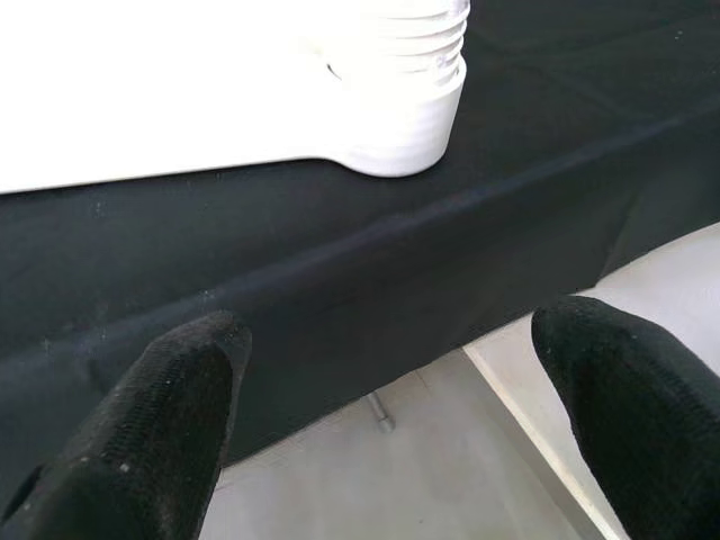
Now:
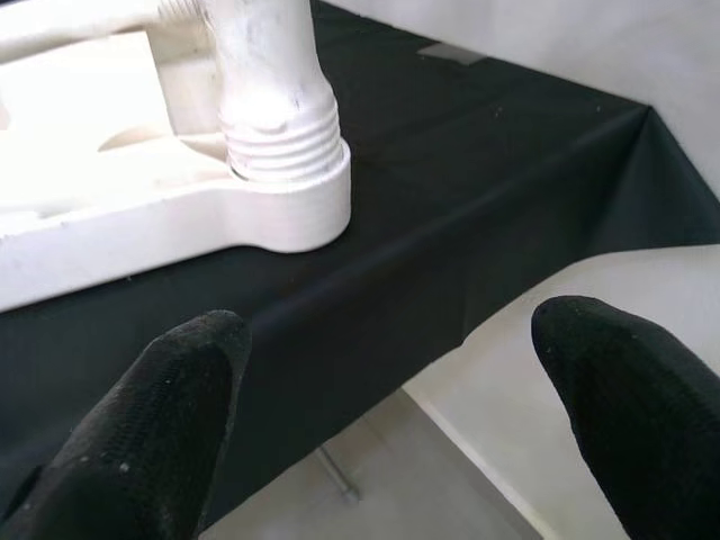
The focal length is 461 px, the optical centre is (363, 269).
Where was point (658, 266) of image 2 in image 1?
out of view
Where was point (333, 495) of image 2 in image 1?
[369, 421]
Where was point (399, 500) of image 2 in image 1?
[433, 435]
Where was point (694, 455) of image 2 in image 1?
on the gripper
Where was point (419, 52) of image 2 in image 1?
out of view
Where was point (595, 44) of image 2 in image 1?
out of view
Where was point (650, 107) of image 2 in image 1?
out of view
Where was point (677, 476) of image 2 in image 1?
on the gripper
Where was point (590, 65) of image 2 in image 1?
out of view
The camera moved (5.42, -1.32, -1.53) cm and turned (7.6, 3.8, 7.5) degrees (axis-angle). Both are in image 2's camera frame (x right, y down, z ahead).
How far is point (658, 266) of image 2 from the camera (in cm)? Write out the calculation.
Match in image 1: out of view, so can't triangulate
Depth ≈ 41.4 cm
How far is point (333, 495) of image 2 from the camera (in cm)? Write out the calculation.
Match in image 1: (369, 421)
Lens distortion: small
With the camera's turn undone = (369, 421) rotated by (-7.6, -3.8, -7.5) degrees = (363, 492)
Parallax in x = 363 - 333 = 30 px
Pixels from centre = 363 - 363 = 0 px
Depth = (focal length × move right - pixels from centre × move ahead) / parallax = (461 × 5.42 - 0 × (-1.53)) / 30 = (2498.62 - 0) / 30 = 2498.62 / 30 = 83.3 cm
